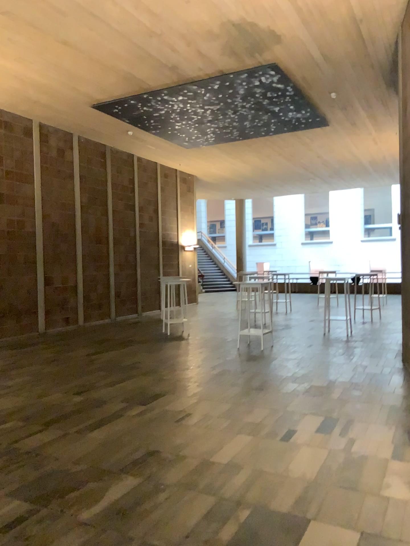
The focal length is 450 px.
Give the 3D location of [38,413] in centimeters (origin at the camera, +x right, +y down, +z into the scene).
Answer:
(-167, 142, 454)

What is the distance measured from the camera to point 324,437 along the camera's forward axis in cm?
391

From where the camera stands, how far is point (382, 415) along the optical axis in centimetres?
436

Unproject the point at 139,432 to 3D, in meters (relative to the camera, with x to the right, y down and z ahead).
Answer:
(-0.60, 1.46, 4.09)

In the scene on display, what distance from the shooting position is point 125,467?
3.41 m

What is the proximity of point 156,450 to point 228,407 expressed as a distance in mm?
1188

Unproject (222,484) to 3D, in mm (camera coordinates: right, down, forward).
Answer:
(112, 1467, 3127)

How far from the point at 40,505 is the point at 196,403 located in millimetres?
2187

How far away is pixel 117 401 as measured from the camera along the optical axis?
4.94 metres

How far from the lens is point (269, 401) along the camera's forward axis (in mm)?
4855

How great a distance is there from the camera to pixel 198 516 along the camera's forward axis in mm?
2730

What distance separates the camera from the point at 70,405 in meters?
4.79

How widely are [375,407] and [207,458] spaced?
1986 millimetres

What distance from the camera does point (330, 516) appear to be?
2.71 metres

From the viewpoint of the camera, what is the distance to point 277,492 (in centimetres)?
300
